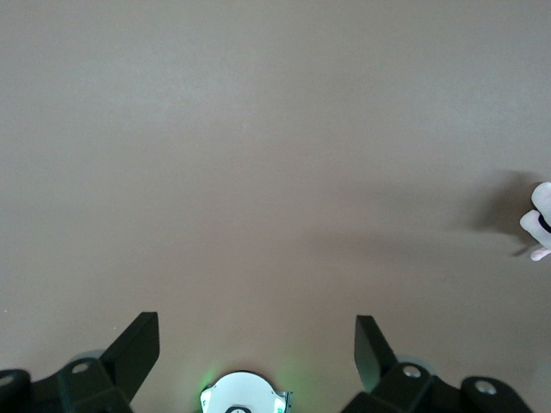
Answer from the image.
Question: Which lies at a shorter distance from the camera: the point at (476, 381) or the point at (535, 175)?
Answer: point at (476, 381)

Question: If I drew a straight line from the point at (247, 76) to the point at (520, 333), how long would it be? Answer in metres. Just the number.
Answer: 0.696

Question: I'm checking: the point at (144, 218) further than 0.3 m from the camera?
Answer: Yep.

